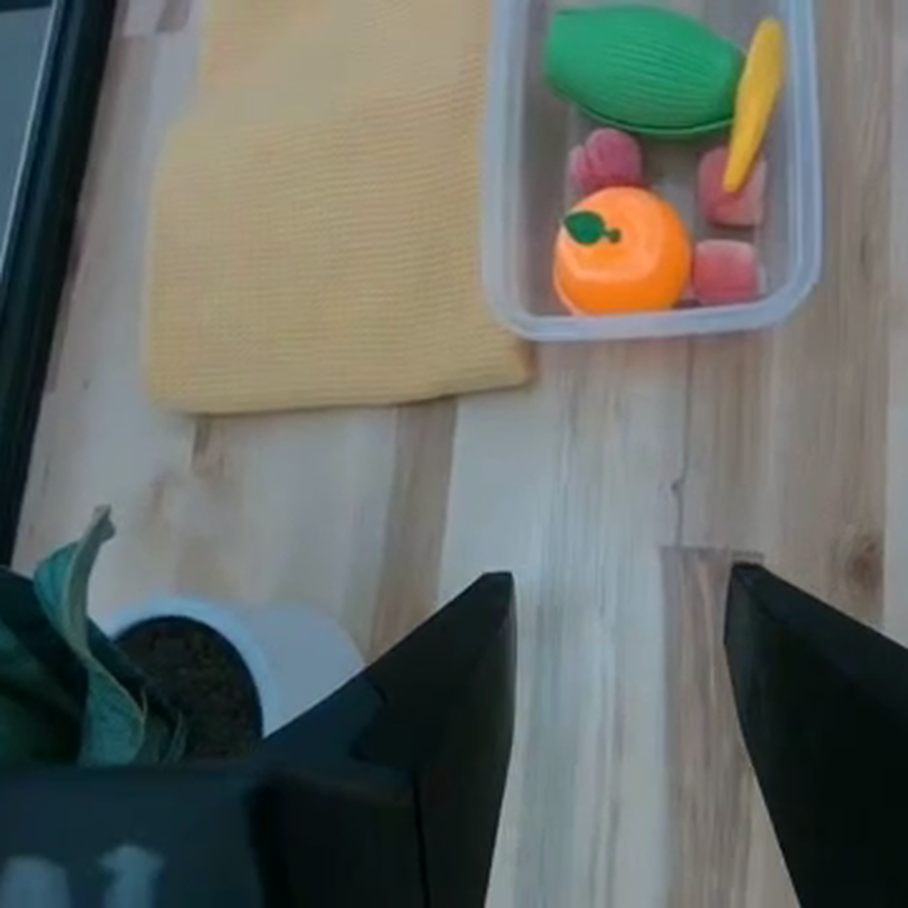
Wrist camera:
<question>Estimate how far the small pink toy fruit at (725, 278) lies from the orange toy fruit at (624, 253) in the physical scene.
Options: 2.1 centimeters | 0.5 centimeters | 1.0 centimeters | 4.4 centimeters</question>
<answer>4.4 centimeters</answer>
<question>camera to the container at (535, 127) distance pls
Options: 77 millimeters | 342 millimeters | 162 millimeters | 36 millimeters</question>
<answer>342 millimeters</answer>
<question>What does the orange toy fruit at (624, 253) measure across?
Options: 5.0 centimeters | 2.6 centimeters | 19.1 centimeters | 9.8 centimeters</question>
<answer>5.0 centimeters</answer>
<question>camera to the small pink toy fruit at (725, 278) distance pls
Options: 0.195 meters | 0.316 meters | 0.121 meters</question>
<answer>0.316 meters</answer>
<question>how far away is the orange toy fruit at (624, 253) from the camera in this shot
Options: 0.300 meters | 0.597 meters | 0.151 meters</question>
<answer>0.300 meters</answer>
